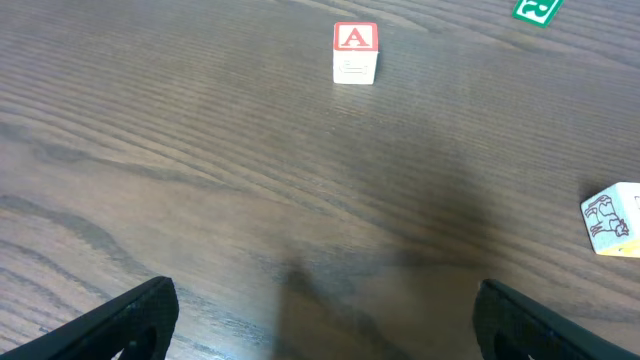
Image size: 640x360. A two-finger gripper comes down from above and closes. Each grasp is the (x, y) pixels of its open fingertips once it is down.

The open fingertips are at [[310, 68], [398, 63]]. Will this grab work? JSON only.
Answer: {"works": true}

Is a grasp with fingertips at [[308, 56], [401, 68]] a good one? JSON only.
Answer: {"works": true}

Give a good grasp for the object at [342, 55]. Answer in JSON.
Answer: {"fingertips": [[318, 62], [389, 63]]}

